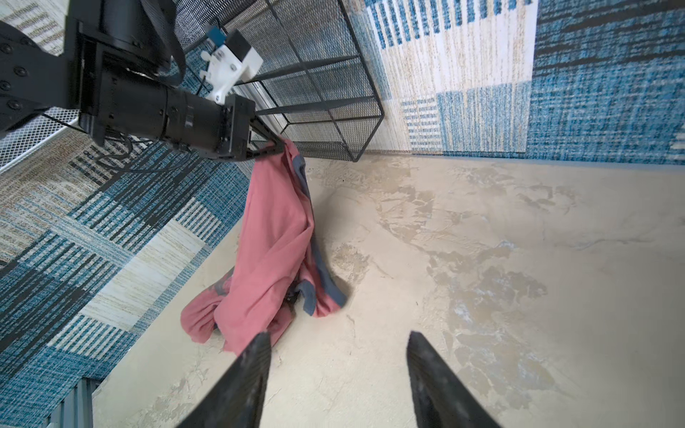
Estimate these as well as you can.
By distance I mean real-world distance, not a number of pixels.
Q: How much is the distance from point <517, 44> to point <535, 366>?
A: They're about 0.348 m apart.
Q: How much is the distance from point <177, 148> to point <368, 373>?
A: They're about 0.330 m apart.
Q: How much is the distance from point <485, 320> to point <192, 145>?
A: They're about 0.378 m apart.
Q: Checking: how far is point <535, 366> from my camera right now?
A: Somewhere near 0.230 m.
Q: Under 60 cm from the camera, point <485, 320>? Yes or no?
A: yes
